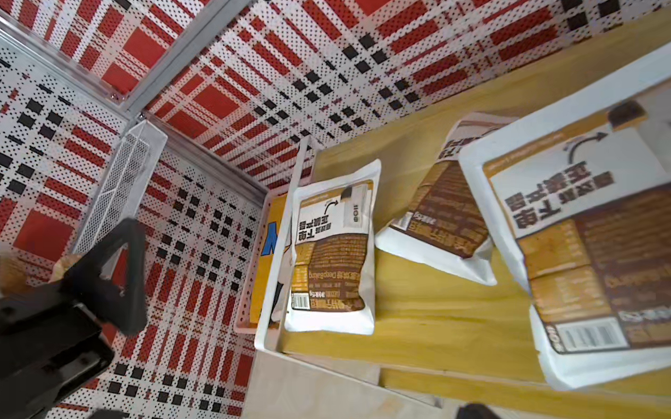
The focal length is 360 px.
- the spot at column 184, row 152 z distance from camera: 79.7 centimeters
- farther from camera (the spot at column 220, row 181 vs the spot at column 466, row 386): the spot at column 220, row 181
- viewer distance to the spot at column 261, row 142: 79.5 centimeters
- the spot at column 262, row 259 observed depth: 80.9 centimeters
